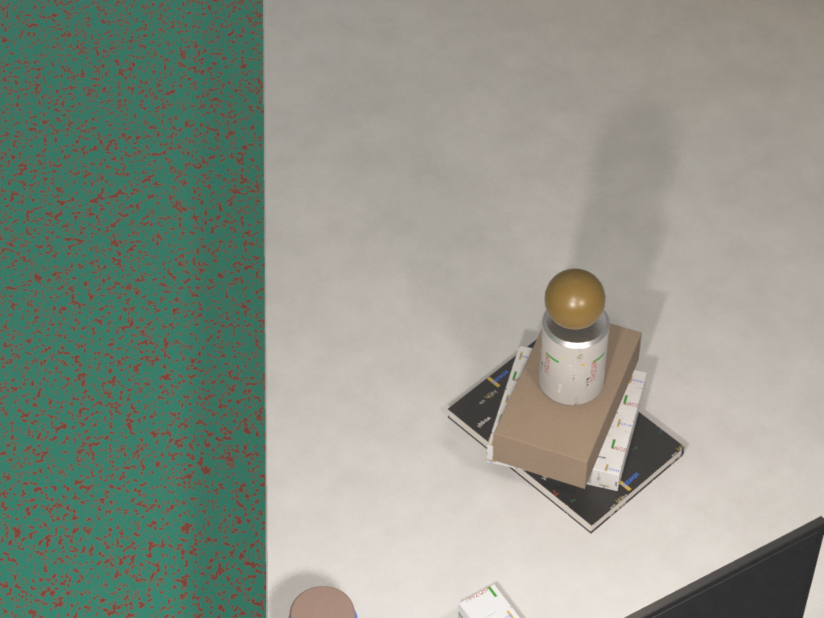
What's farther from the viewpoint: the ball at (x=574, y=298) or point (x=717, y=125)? Point (x=717, y=125)
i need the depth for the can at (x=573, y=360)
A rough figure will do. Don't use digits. Two hundred thirty-two centimetres
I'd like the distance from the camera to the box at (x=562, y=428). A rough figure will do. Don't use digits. Two hundred thirty-seven centimetres
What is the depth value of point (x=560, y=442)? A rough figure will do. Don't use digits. Two hundred thirty-six centimetres
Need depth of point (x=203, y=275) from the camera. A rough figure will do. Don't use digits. Three hundred fifty-four centimetres
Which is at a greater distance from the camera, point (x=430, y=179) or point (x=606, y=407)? Point (x=430, y=179)
